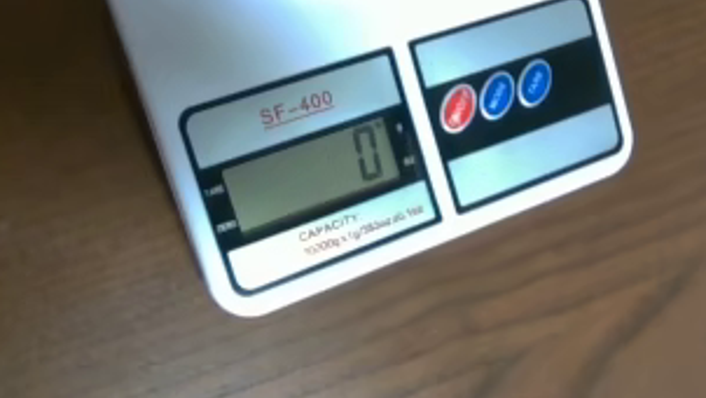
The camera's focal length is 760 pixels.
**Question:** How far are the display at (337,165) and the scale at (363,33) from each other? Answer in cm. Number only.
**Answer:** 4.0

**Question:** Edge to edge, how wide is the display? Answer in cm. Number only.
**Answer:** 1.9

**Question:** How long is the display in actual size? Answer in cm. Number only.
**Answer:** 5.1

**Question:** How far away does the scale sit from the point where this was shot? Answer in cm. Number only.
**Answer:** 22.5

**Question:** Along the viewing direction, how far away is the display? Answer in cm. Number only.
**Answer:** 22.3

